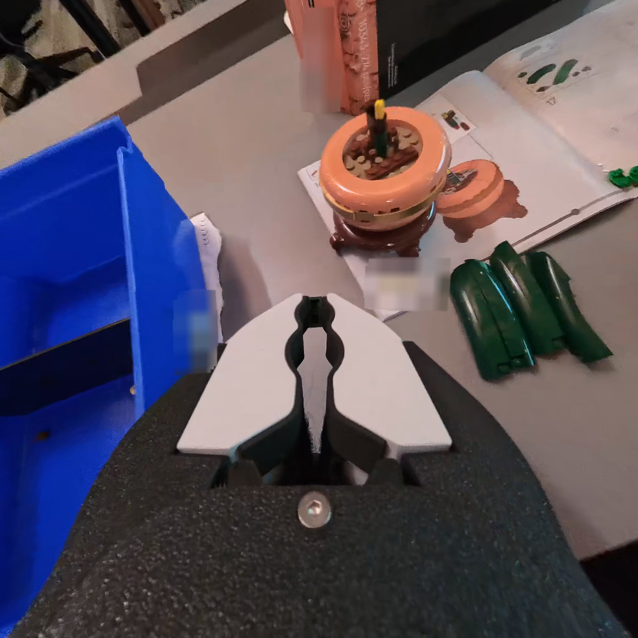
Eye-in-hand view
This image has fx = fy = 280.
Input: For the peach Lego pot located at column 396, row 195 and the open instruction booklet located at column 544, row 134, whose distance to the camera is larger?
Output: the open instruction booklet
Input: Is the blue parts bin located at column 71, row 271 nearer than 440 mm to the camera or not?
Output: yes
Input: Tell me the distance from the viewpoint to point column 4, row 334. Report lengths in millimeters.
Output: about 252 mm
Input: Q: distance between the open instruction booklet located at column 544, row 134 and the peach Lego pot located at column 396, row 195? Report lengths in millimeters.
Output: about 172 mm
Input: So how far away from us is point column 471, row 334 in this picture? Report lengths in millimeters.
Output: about 188 mm
Input: Quick one: depth of point column 15, row 166? Report lengths in millimeters.
Output: about 197 mm
Input: Estimate the camera's range to point column 498, row 446. Report lengths in millimeters.
Output: about 64 mm
Input: hey which is further back, point column 433, row 209 or point column 32, row 89
Output: point column 32, row 89
